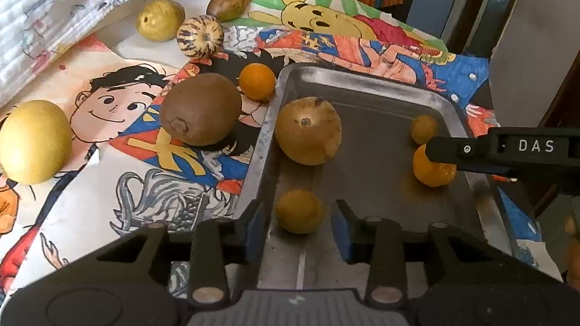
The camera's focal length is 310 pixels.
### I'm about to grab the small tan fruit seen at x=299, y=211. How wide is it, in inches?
Approximately 1.2 in.

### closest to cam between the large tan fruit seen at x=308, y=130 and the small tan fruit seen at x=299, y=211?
The small tan fruit is nearer.

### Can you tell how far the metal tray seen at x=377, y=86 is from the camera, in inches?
It's about 13.1 in away.

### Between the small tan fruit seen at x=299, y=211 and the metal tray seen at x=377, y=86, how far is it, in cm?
20.8 cm

